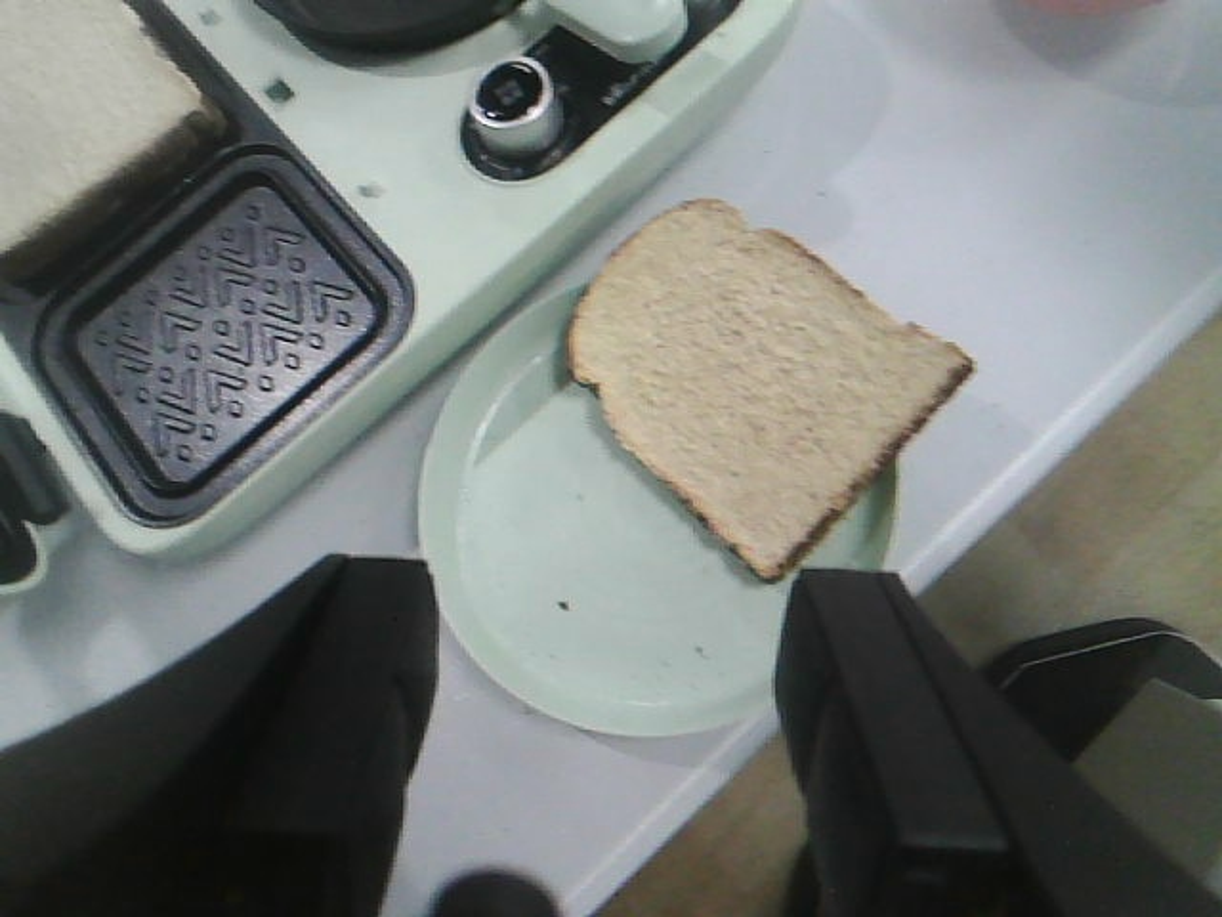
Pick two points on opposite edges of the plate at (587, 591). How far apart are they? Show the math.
Actual size ≈ 16.5 cm
Edge pixels: (459, 380), (707, 727)
Size in the image = √((707 − 459)² + (727 − 380)²) = 427 px
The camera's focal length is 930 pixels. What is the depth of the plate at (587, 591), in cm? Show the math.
Depth = focal length × actual size ÷ size in the image = 930 × 16.5 ÷ 427 = 35.9 cm
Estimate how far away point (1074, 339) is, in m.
0.370
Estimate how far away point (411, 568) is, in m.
0.111
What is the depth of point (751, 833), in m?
1.056
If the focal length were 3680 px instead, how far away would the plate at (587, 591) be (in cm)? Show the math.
Depth = focal length × actual size ÷ size in the image = 3680 × 16.5 ÷ 427 = 142.2 cm
